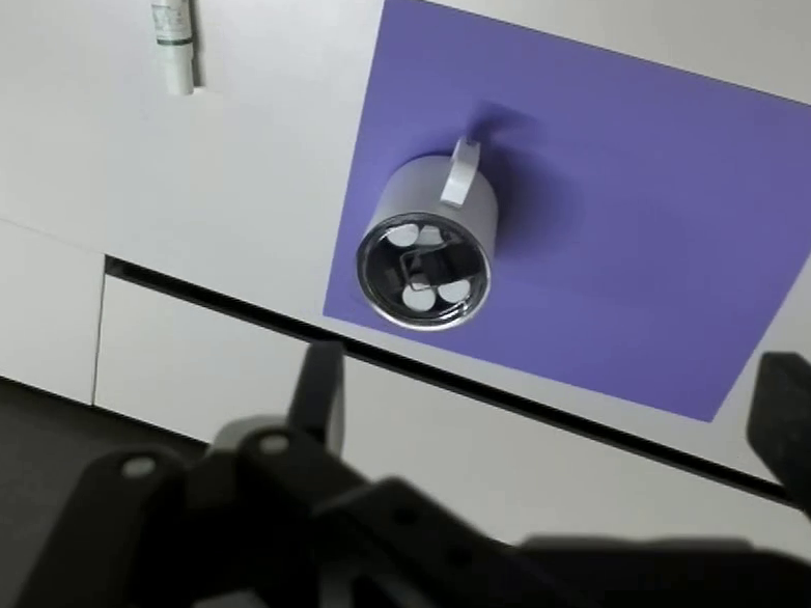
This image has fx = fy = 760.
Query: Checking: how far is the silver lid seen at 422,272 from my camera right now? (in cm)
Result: about 48.2 cm
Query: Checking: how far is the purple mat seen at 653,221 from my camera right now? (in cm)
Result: about 53.5 cm
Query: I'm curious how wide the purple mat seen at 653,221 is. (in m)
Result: about 0.326 m
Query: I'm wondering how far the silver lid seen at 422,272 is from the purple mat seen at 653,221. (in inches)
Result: about 6.9 in
